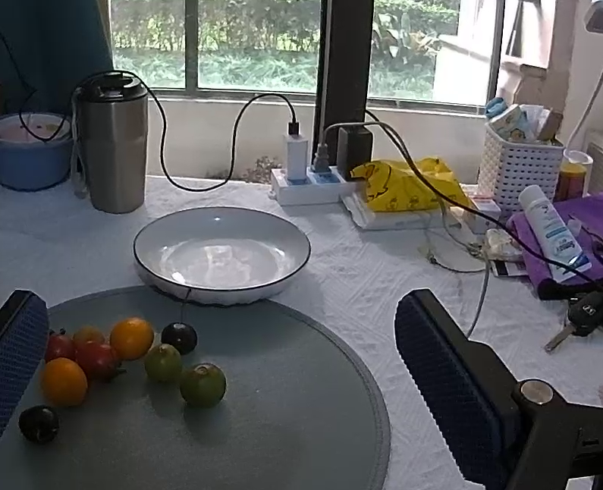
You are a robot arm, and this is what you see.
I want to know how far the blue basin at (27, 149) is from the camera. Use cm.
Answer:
51.4 cm.
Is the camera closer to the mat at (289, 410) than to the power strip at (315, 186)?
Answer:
Yes.
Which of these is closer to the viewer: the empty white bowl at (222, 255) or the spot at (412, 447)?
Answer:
The spot at (412, 447).
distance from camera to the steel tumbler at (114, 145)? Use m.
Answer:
0.512 m.
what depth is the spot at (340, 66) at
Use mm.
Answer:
658 mm.
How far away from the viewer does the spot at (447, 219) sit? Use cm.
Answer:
58.6 cm.
